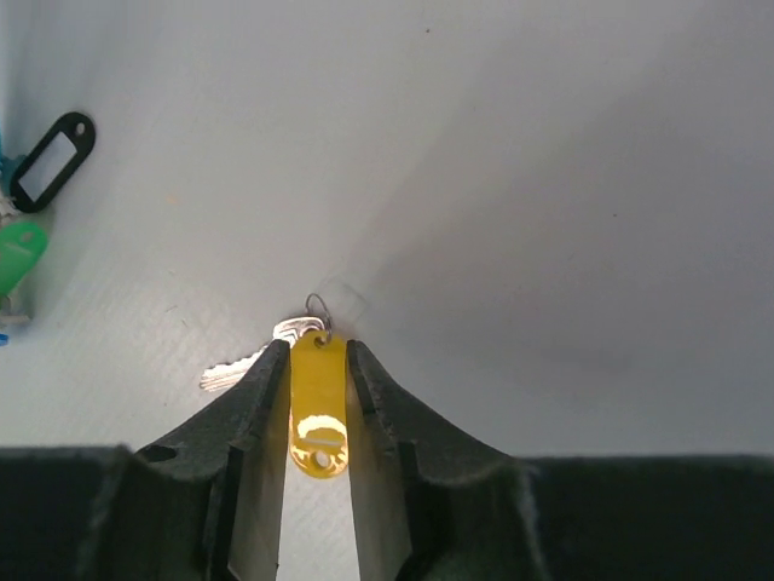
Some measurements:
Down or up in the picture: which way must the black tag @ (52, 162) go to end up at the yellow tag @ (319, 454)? Down
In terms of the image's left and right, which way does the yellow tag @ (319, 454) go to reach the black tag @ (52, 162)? Left
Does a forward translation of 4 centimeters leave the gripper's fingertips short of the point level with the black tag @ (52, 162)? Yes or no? Yes
